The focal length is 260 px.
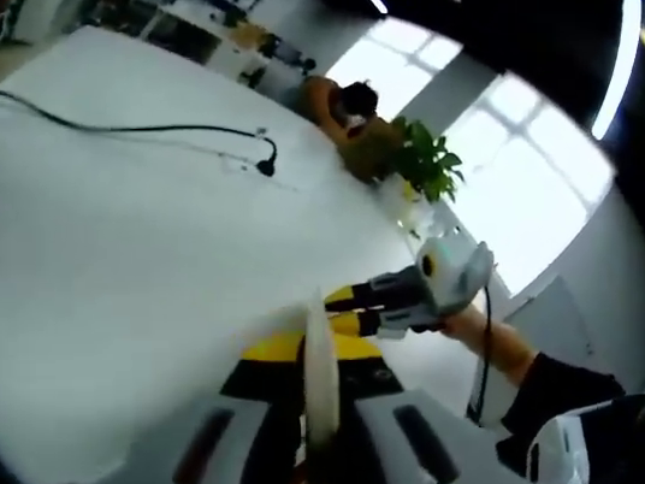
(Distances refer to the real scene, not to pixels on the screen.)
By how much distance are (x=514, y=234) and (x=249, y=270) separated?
2.433 meters

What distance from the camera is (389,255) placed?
2.025ft

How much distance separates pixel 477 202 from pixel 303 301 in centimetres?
238.8

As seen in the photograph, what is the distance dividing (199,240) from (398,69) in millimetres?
3422

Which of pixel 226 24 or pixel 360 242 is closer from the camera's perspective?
pixel 360 242

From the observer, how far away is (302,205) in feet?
1.533

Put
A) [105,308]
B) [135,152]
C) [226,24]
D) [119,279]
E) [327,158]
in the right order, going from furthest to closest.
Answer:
[226,24] → [327,158] → [135,152] → [119,279] → [105,308]

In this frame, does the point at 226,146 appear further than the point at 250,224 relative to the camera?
Yes

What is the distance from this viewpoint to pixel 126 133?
241mm

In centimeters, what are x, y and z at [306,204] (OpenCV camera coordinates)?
(-3.1, -7.3, 48.0)

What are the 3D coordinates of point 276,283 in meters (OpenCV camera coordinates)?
(-0.053, 0.048, 0.287)

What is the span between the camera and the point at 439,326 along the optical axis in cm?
28.5

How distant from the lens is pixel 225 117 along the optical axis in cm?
48.8

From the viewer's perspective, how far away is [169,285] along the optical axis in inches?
7.34

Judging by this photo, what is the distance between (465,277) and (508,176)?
242.8 cm

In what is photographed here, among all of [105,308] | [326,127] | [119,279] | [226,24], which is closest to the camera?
[105,308]

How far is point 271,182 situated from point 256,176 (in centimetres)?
3.2

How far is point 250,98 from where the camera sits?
2.421 ft

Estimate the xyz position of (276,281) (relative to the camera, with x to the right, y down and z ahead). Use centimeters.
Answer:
(-5.4, 4.6, 29.0)

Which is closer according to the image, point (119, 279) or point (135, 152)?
point (119, 279)

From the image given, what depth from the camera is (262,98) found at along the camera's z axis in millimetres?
852

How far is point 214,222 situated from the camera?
0.908 ft

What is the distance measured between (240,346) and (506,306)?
2.421 meters
